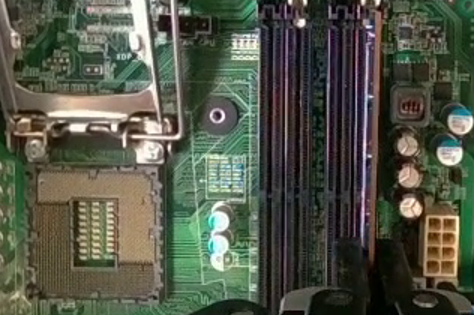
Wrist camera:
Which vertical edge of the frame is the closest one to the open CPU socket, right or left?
left
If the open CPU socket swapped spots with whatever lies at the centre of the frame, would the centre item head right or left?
left
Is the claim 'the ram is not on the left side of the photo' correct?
yes
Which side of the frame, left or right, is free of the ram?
left
